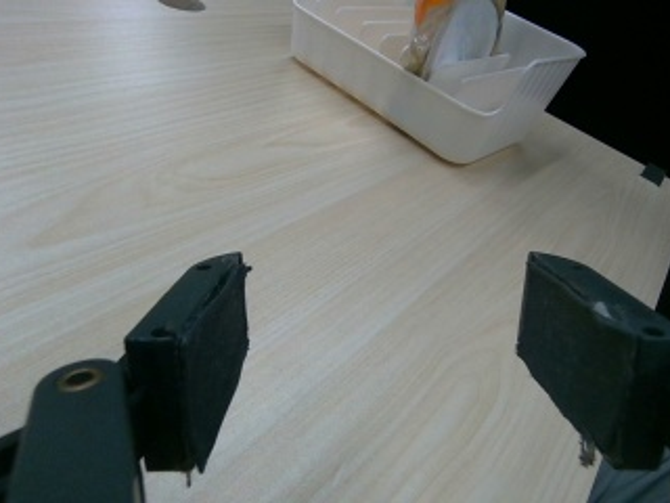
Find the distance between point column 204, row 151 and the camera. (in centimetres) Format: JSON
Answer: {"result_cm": 29.3}
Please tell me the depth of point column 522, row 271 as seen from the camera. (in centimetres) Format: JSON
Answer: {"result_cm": 28.4}
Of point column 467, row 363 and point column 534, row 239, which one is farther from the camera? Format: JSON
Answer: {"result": "point column 534, row 239"}
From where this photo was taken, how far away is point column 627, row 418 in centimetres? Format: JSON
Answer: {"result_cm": 6.7}
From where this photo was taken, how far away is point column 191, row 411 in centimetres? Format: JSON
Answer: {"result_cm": 7.1}
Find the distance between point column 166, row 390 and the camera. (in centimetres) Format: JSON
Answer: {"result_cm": 6.8}
